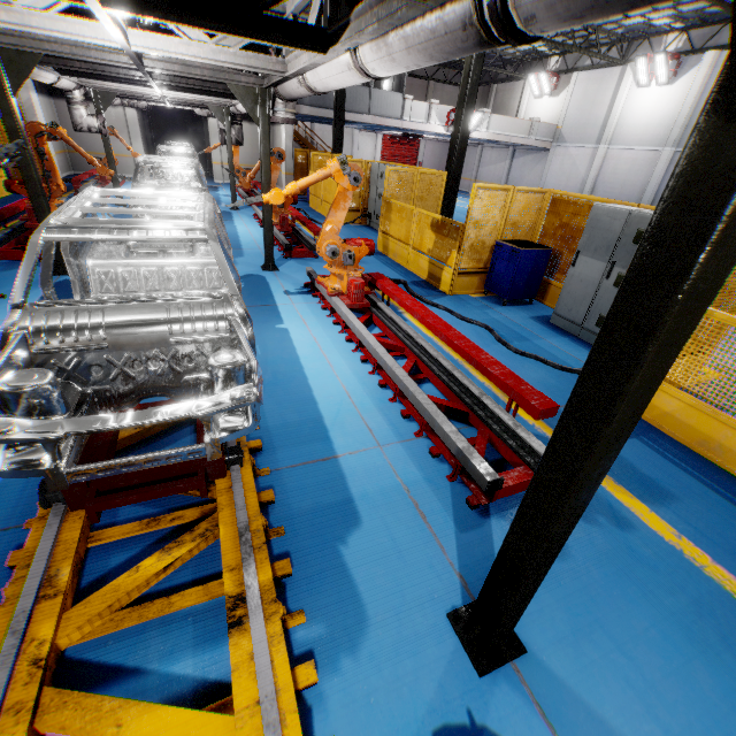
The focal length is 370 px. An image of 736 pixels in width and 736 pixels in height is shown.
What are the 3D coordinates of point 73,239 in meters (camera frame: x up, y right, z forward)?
(1.07, -2.47, 3.08)

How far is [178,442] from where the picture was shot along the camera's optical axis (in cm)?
360

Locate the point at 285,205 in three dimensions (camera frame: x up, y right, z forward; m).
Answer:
(4.88, -2.47, 11.04)

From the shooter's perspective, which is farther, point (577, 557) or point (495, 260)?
point (495, 260)

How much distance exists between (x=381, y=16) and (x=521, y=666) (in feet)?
14.9

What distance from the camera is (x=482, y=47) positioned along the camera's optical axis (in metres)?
2.28

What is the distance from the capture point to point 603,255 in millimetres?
6176

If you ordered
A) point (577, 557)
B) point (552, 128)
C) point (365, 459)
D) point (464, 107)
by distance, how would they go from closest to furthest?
1. point (577, 557)
2. point (365, 459)
3. point (464, 107)
4. point (552, 128)

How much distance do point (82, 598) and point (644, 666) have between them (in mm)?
3592

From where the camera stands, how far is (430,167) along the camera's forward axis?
115 ft

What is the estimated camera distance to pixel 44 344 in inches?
109

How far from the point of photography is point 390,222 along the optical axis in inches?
407

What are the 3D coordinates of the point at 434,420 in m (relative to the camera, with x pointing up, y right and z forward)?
(-0.52, 0.66, 3.69)

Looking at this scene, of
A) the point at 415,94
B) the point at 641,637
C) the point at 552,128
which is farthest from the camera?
the point at 415,94

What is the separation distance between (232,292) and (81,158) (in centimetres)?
2351

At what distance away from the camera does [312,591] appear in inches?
99.1

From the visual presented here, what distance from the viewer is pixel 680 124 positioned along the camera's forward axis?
18.6m

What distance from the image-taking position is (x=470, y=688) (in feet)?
7.02

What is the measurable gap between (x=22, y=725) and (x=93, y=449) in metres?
1.69

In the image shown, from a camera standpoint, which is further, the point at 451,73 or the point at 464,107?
the point at 451,73

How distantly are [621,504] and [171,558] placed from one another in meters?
3.82

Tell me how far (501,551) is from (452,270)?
6.82 metres

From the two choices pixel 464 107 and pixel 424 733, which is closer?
pixel 424 733
